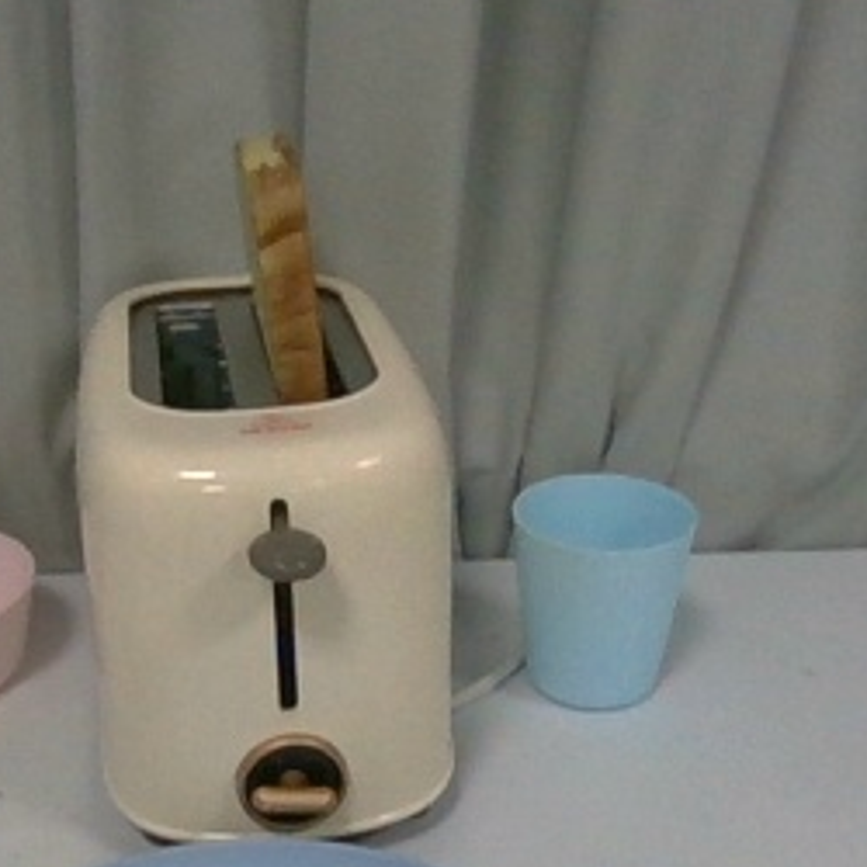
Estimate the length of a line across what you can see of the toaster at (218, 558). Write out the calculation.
Real size ≈ 12.6 cm
Endpoints: (84, 564), (451, 550)
Size in pixels = sqrt((451 - 84)^2 + (564 - 550)^2) = 367 px
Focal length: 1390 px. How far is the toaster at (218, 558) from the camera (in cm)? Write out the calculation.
Distance = focal length * real size / size in pixels = 1390 * 12.6 / 367 = 47.7 cm
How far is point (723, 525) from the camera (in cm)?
70.3
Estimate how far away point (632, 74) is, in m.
0.560
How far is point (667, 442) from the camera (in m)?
0.664
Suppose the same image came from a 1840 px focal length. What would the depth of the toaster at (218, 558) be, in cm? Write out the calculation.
Distance = focal length * real size / size in pixels = 1840 * 12.6 / 367 = 63.2 cm
